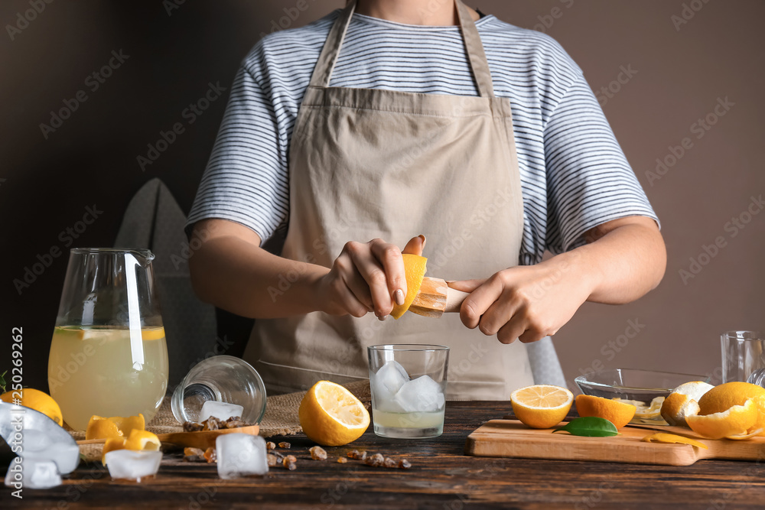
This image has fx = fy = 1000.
> Let me know the length of the glass bowl.
A: 12.3 inches B: 56.9 inches C: 26.4 inches D: 5.7 inches
D
> Let me know the length of the glass pitcher.
A: 4.4 inches B: 3.0 inches C: 6.6 inches
C
> how far between the glass with ice cubes at (408, 389) and the glass bowl at (636, 388)
A: 10.3 inches B: 46.8 inches C: 21.9 inches
A
